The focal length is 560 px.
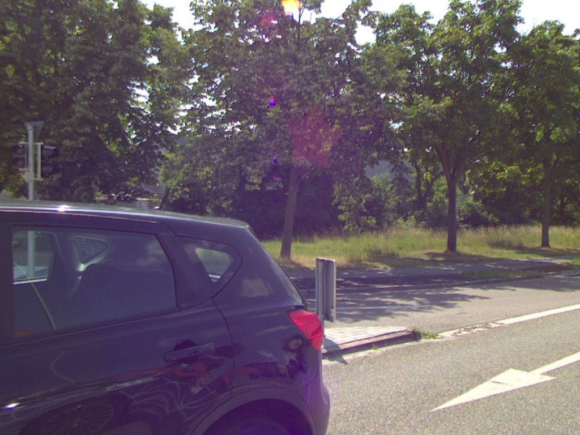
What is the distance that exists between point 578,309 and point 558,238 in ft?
97.0

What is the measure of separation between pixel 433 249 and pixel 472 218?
26.7 metres

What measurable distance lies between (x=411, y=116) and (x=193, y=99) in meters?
7.53

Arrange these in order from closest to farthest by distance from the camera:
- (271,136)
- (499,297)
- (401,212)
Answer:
(499,297) → (271,136) → (401,212)

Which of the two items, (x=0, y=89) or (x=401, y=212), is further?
(x=401, y=212)

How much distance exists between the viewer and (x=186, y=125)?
62.2 ft

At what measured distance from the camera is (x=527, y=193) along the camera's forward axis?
182 ft

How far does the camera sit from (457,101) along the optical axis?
68.3 ft

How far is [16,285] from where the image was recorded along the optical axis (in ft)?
10.4

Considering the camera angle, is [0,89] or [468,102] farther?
[468,102]

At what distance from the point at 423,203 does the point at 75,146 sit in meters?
40.3

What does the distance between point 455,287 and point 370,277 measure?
2213 millimetres

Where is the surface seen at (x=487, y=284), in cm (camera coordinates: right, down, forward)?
(536, 176, 1543)

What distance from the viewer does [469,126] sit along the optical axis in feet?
79.3

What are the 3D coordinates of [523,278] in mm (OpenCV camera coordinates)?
(7093, 1790, 17300)

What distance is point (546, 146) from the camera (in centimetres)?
2960

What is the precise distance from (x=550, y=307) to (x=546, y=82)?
1691cm

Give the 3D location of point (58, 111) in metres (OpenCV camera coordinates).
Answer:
(-8.43, -3.72, 20.20)

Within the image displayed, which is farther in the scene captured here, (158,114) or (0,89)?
(158,114)

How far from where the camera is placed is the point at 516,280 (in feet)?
55.2

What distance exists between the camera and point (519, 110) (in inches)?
1122

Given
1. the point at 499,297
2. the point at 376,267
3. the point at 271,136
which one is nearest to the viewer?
the point at 499,297

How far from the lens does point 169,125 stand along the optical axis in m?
21.5
